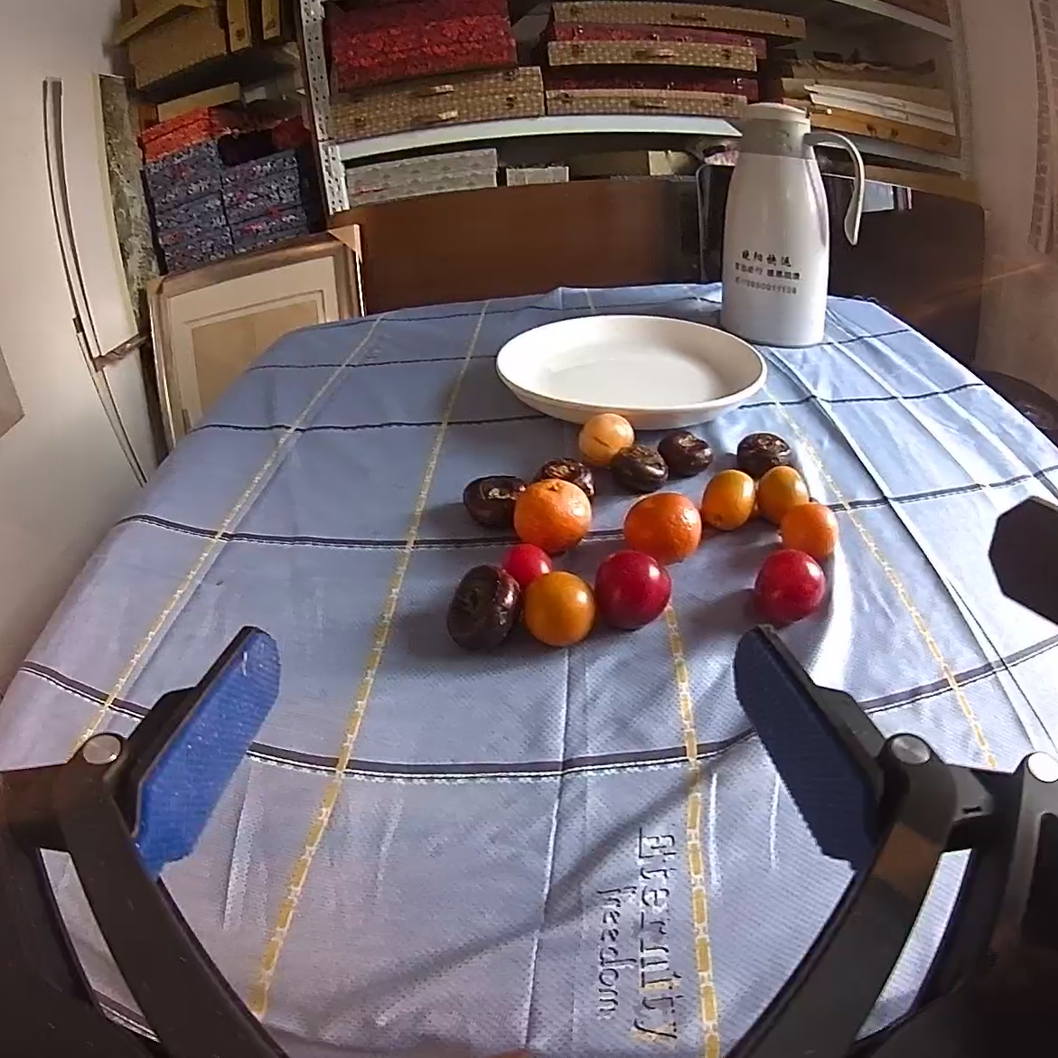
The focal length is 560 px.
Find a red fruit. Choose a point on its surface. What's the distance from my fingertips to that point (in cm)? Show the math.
Where the fingertips would meet: at (503, 623), depth ≈ 13.1 cm
Red fruit: at (631, 586), depth ≈ 27.2 cm
Ahead = object depth - fingertip depth = 27.2 - 13.1 = 14.1 cm
Right of the fingertips ≈ 6.4 cm
Down from the fingertips ≈ 2.0 cm
Total distance = √(ahead² + right² + down²) = √(14.1² + 6.4² + 2.0²) = 15.6 cm
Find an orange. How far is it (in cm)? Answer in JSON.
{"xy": [660, 525], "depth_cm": 30.7}
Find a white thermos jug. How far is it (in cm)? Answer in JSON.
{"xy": [776, 215], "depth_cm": 53.8}
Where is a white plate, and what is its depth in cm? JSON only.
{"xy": [656, 370], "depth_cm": 55.2}
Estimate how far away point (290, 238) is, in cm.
138.3
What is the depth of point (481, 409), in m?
0.523
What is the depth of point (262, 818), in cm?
19.7
